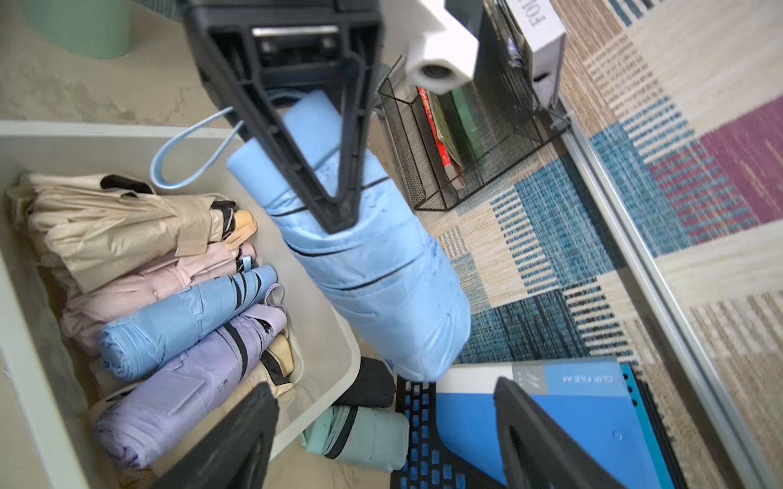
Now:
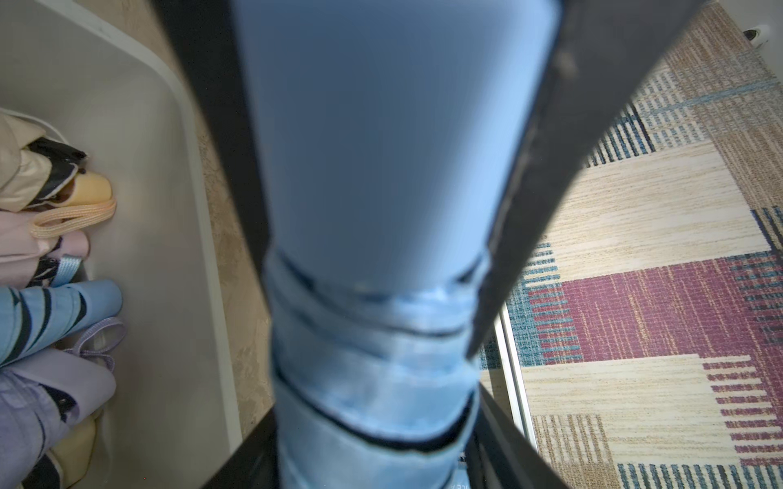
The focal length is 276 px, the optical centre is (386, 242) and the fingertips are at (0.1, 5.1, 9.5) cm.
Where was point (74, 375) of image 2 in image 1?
[266, 312]
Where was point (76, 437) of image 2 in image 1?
[280, 346]
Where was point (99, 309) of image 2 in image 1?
[267, 280]
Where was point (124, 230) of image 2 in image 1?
[267, 236]
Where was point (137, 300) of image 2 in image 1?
[283, 272]
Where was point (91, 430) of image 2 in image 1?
[286, 344]
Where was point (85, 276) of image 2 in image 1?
[258, 266]
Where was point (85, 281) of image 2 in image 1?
[257, 267]
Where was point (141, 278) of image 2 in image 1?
[281, 259]
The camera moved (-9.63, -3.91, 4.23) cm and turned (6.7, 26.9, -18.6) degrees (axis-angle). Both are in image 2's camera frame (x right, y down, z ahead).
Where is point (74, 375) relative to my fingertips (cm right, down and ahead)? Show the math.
Match in image 1: (266, 312)
Lens distortion: small
Without the rotation = (266, 312) rotated by (-6.7, -26.9, 18.6) degrees = (7, 297)
Parallax in y = 297 - 375 = -78 px
Pixels from centre = 297 - 242 = 55 px
Depth = (focal length * move down - pixels from centre * move ahead) / parallax = (276 * (-3.91) - 55 * 4.23) / (-78) = (-1079.16 - 232.65) / (-78) = -1311.81 / (-78) = 16.8 cm
Right of the camera ~ -19.1 cm
Down from the camera ~ 7.6 cm
From the fingertips = (right, down, depth) - fingertips = (-19.1, 7.6, 16.8) - (0.1, 5.1, 9.5) = (-19.2, 2.5, 7.3) cm
Between the fingers? no
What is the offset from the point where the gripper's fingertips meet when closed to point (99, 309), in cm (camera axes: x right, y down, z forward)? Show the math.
Match in image 1: (267, 280)
Lens distortion: small
Without the rotation = (267, 280) rotated by (-6.7, -26.9, 18.6) degrees = (34, 251)
Parallax in x = 34 - 99 = -65 px
Pixels from centre = 34 - 386 = -352 px
Depth = (focal length * move right - pixels from centre * move ahead) / parallax = (276 * (-9.63) - (-352) * 4.23) / (-65) = (-2657.88 - (-1488.96)) / (-65) = -1168.92 / (-65) = 18.0 cm
Right of the camera ~ -18.8 cm
Down from the camera ~ 4.1 cm
From the fingertips = (right, down, depth) - fingertips = (-18.8, 4.1, 18.0) - (0.1, 5.1, 9.5) = (-18.9, -1.0, 8.5) cm
Between the fingers? no
